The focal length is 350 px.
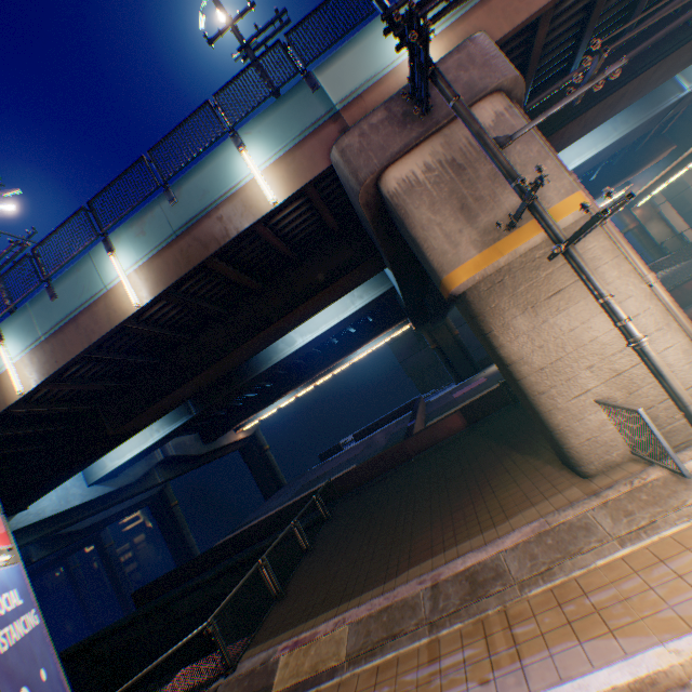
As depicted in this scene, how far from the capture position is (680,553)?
4.41 metres

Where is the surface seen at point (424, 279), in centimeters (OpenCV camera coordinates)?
(358, -304, 1580)

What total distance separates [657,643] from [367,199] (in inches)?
341

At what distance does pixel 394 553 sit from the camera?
8.44 metres

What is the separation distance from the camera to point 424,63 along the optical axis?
5750 millimetres

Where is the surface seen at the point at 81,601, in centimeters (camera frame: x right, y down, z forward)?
(-4864, 4705, 6366)

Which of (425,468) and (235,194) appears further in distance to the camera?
(425,468)

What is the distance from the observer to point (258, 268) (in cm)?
1198

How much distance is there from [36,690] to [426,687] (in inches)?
252

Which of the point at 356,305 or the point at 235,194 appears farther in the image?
the point at 356,305

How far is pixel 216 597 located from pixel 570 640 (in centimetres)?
1953

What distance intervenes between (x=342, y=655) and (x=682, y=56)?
1888 centimetres

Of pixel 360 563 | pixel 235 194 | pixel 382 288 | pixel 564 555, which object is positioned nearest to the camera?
pixel 564 555

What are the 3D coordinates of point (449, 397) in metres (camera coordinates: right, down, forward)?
(9.05, 4.50, 30.33)

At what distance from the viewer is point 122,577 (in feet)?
173

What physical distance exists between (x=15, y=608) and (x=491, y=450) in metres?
12.0

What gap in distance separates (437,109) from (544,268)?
165 inches

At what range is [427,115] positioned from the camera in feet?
23.0

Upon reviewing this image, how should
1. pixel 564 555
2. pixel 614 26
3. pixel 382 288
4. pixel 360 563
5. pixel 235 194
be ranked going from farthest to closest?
pixel 382 288, pixel 614 26, pixel 235 194, pixel 360 563, pixel 564 555

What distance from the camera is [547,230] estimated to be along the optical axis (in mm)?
5512

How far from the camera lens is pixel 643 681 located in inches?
134

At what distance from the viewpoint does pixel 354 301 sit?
1783 cm

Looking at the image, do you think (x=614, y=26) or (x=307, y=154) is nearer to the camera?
(x=307, y=154)
